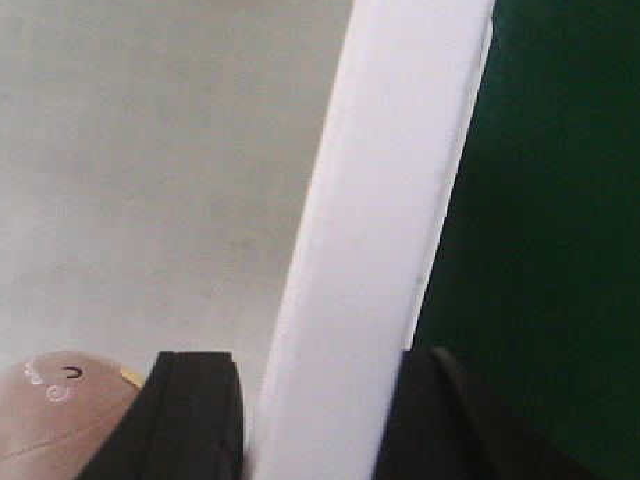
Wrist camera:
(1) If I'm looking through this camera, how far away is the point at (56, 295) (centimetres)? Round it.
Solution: 33 centimetres
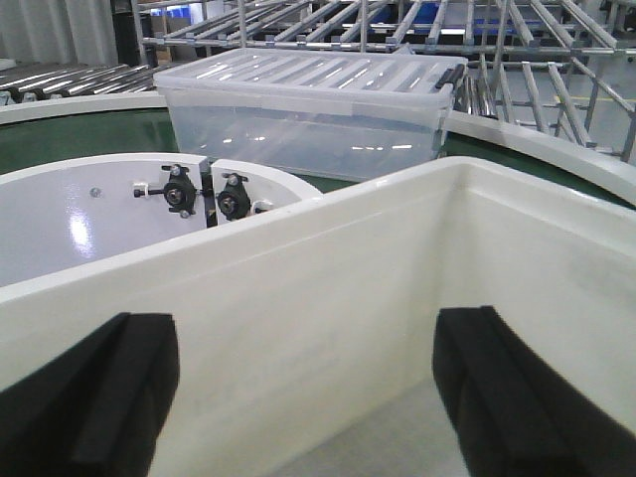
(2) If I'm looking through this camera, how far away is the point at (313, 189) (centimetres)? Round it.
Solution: 80 centimetres
